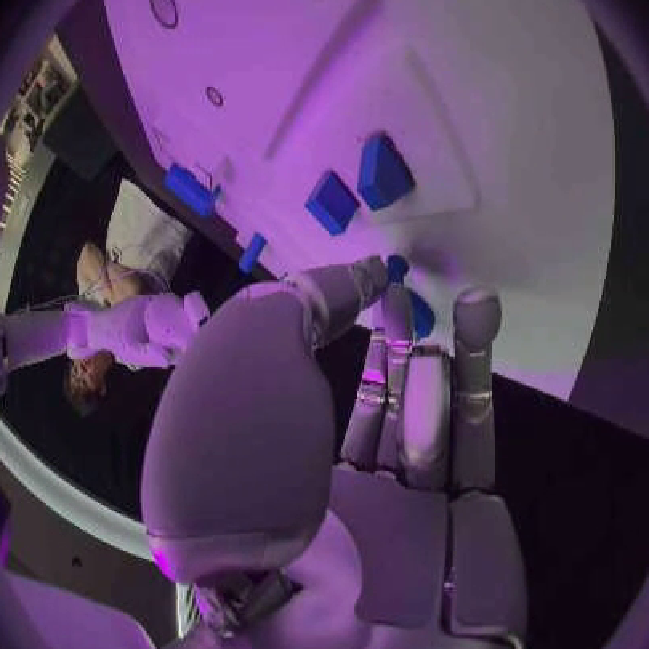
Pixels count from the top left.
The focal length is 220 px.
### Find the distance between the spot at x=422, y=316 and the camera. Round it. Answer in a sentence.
It's roughly 16cm from the lens.

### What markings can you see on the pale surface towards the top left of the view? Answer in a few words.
Small dark oval outlines

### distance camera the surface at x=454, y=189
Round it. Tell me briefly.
Roughly 7cm.

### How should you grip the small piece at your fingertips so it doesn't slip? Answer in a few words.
Pinch it gently but firmly

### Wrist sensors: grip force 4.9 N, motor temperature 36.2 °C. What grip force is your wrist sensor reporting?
The grip force is 4.9 N.

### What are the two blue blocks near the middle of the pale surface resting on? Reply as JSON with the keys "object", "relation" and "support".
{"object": "two blue blocks", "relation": "on", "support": "pale tabletop"}

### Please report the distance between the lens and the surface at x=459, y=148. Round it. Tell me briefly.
About 6cm from the camera.

